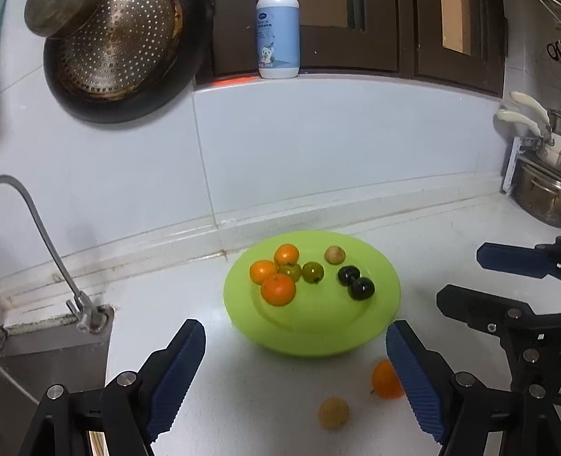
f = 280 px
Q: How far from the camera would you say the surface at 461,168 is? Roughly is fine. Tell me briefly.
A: Roughly 51 cm from the viewpoint.
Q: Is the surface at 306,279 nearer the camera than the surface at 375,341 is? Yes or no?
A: No
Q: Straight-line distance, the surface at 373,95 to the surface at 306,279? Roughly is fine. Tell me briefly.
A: Approximately 30 cm.
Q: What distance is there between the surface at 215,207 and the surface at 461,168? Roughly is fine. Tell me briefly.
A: ~51 cm
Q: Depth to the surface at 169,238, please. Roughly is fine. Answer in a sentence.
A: It's 40 cm away.
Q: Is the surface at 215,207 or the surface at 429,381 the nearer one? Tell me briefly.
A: The surface at 429,381, I think.
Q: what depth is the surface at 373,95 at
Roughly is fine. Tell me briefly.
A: About 38 cm.
